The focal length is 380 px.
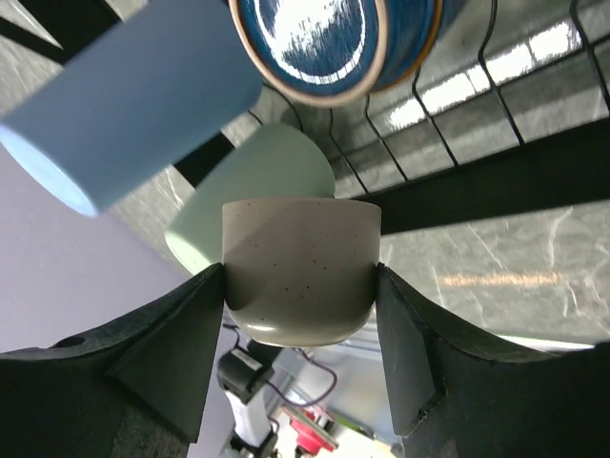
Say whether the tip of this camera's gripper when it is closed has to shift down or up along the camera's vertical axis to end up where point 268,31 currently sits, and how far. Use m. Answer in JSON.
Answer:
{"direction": "up", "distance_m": 0.075}

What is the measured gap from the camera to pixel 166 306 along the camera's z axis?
9.9 centimetres

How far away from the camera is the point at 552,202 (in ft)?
0.455

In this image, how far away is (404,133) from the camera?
0.784 feet

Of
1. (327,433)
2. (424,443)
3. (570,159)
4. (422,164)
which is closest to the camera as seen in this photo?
(424,443)

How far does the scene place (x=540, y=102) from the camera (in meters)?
0.181

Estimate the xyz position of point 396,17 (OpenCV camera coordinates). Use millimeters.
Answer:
(20, -50, 88)

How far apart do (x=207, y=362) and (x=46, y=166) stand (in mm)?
126

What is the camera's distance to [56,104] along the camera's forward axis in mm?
169

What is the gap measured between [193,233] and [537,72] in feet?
0.638

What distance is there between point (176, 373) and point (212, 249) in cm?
12.4

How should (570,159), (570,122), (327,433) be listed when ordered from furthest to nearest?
(327,433) → (570,122) → (570,159)

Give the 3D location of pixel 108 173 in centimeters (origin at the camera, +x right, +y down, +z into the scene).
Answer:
(-10.0, -2.6, 18.2)

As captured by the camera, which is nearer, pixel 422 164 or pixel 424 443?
pixel 424 443

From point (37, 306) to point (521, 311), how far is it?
0.877 m

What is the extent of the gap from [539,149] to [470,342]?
13.2 centimetres

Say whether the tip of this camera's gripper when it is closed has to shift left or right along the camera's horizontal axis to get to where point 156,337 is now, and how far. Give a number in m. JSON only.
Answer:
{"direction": "left", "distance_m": 0.031}

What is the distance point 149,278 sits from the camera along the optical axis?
2.922ft

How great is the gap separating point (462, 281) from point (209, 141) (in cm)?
24.2

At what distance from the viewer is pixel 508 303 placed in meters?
0.307

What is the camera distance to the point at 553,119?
0.184m

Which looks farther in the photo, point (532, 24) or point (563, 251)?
point (563, 251)

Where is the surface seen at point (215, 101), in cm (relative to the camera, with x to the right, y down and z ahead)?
(-5.6, -7.2, 21.6)

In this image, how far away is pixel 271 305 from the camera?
127 mm

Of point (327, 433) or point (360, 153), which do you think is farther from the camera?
point (327, 433)

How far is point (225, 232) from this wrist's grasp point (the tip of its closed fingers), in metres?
0.033

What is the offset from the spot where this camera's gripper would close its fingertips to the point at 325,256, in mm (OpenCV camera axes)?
(10, -9, -24)
